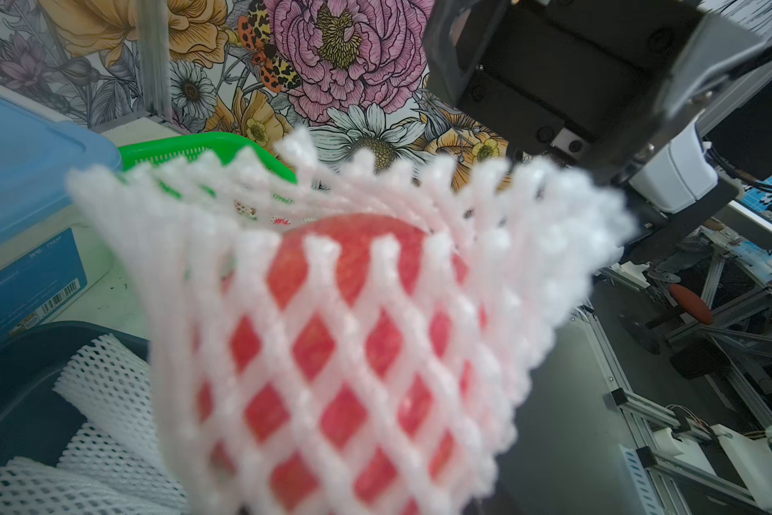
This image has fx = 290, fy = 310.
From where this photo was taken, how far away is the blue rectangular label? Give it in m. Leave out the unit.

0.295

Looking at the image, is the blue rectangular label situated on the gripper's left or right?

left

